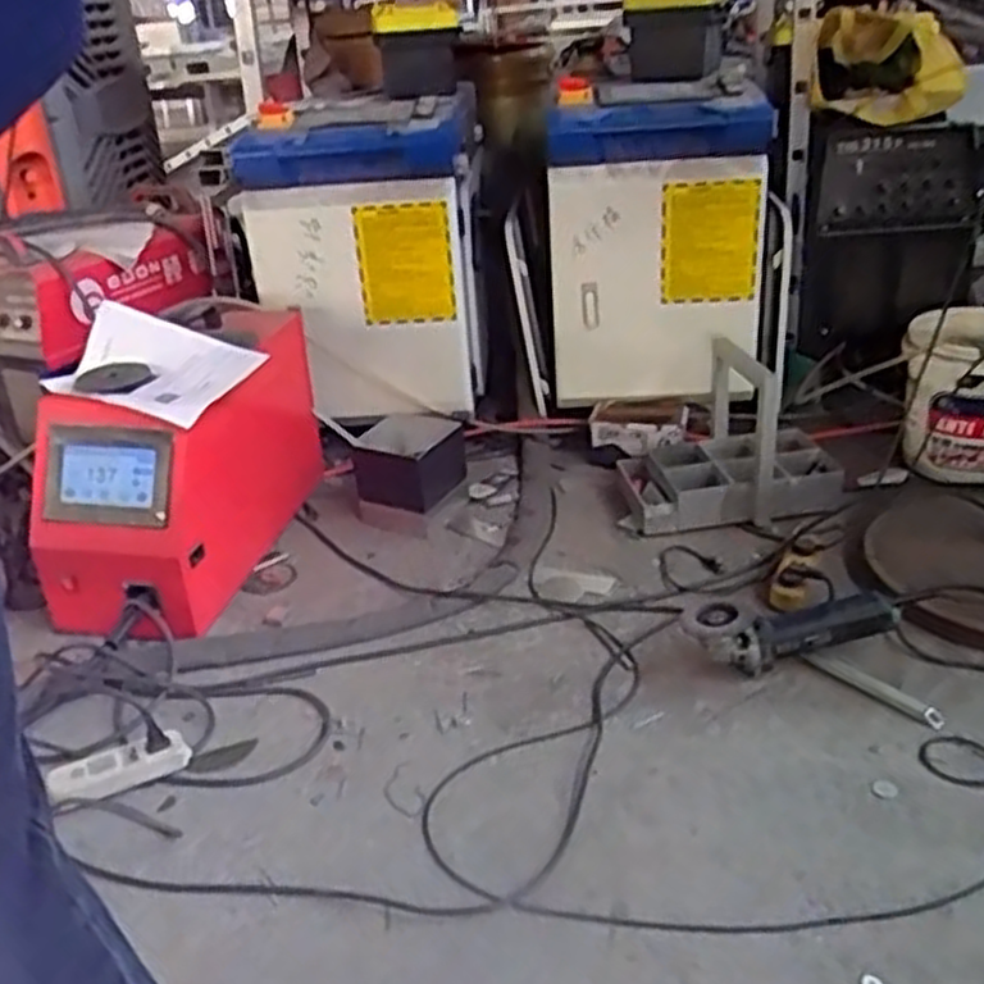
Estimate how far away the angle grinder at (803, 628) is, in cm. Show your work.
Edge pixels: (685, 631), (900, 620)
Real size ≈ 31.1 cm
Apparent size = sqrt((900 - 685)^2 + (631 - 620)^2) = 215 px
Focal length ≈ 960 px
Distance = focal length * real size / apparent size = 960 * 31.1 / 215 = 138.9 cm
